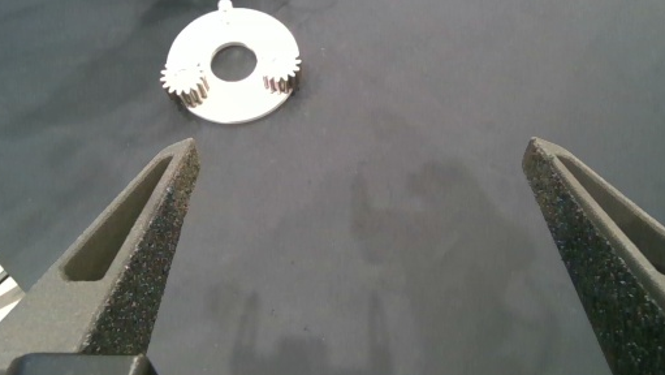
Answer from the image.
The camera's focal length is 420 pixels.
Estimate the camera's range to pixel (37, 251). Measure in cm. I'd estimate 37.8 centimeters.
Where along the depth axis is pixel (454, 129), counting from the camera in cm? About 43.0 centimeters.
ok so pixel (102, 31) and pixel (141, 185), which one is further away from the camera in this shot Pixel (102, 31).
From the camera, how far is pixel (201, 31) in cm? The depth is 44.3 centimeters.
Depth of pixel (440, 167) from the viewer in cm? The camera is 41.7 centimeters from pixel (440, 167).
